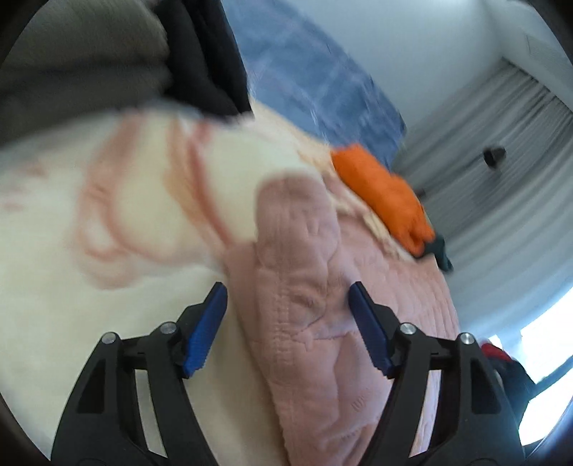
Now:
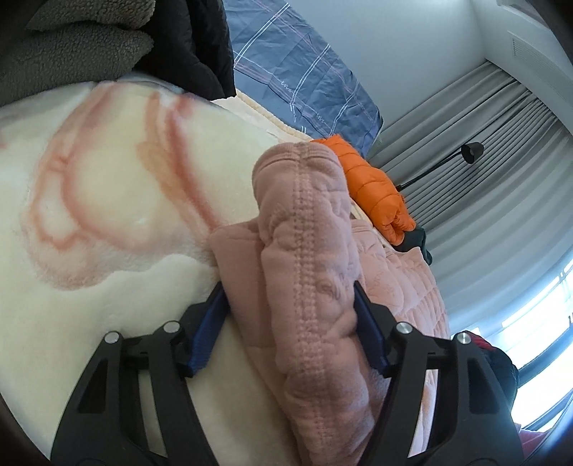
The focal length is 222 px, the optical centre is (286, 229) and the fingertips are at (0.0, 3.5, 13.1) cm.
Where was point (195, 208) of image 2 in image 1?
[212, 227]
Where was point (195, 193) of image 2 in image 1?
[212, 215]
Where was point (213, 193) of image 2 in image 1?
[229, 214]
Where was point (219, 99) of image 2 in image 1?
[238, 117]
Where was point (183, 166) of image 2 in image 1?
[202, 191]
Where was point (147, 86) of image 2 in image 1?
[168, 117]
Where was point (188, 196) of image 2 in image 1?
[206, 218]
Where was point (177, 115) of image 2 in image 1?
[197, 144]
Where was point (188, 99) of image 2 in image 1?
[208, 126]
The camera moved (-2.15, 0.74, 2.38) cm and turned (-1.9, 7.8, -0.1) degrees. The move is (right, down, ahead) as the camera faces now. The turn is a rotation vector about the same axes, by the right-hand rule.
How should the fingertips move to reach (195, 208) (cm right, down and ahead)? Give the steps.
Match in image 1: (212, 227)
Lens distortion: too large to triangulate
Estimated depth ≈ 13.7 cm
Right of the camera ≈ -6.0 cm
Down from the camera ≈ -1.4 cm
From the fingertips = (right, down, depth) − fingertips = (-6.0, -1.4, 13.7) − (0.0, 3.5, 13.1) = (-6.0, -4.9, 0.6) cm
Is that point where the fingertips would close? no
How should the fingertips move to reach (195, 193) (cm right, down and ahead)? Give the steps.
Match in image 1: (212, 215)
Lens distortion: too large to triangulate
Estimated depth ≈ 14.4 cm
Right of the camera ≈ -6.4 cm
Down from the camera ≈ -2.5 cm
From the fingertips = (right, down, depth) − fingertips = (-6.4, -2.5, 14.4) − (0.0, 3.5, 13.1) = (-6.4, -6.0, 1.3) cm
Is that point where the fingertips would close? no
